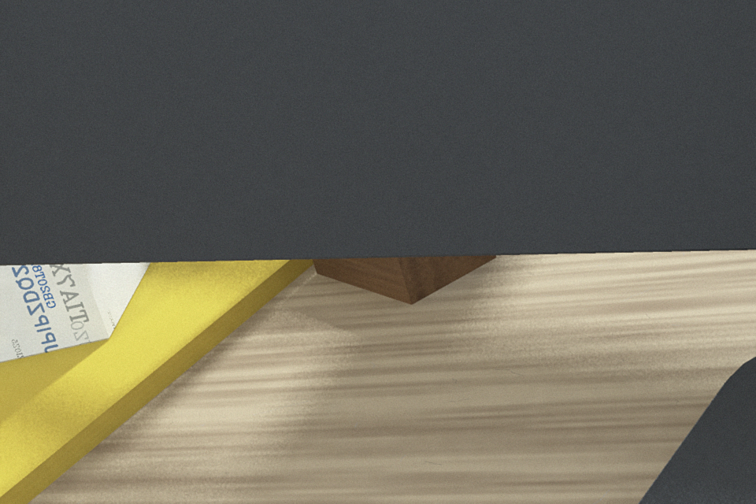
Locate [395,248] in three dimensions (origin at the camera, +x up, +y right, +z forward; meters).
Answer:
(0.001, 0.004, 0.410)

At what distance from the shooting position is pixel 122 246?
18.07 inches

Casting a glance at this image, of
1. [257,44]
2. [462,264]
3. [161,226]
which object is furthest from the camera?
[462,264]

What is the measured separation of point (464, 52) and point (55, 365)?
0.28 meters

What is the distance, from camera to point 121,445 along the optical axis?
0.55 m

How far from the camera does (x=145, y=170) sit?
0.44 m

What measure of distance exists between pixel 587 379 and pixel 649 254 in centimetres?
8.1

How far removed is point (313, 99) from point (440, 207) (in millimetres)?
39

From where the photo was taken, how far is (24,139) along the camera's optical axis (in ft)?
1.51

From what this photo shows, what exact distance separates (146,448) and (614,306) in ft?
0.50

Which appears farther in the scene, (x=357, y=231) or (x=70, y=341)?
(x=70, y=341)

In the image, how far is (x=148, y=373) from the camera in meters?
0.57

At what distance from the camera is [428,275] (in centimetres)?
58.5

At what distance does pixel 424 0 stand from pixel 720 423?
138mm

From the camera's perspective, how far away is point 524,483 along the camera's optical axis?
17.95 inches

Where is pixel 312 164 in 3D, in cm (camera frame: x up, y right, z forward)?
(2.1, -1.6, 41.1)

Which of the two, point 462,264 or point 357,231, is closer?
point 357,231

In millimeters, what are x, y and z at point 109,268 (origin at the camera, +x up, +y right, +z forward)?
(-6, -97, 625)

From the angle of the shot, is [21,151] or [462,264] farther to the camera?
[462,264]

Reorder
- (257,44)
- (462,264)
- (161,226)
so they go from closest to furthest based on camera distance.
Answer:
(257,44), (161,226), (462,264)

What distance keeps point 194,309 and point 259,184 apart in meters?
0.20

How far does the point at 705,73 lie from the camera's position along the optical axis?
1.134 ft

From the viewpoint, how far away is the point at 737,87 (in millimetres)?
343
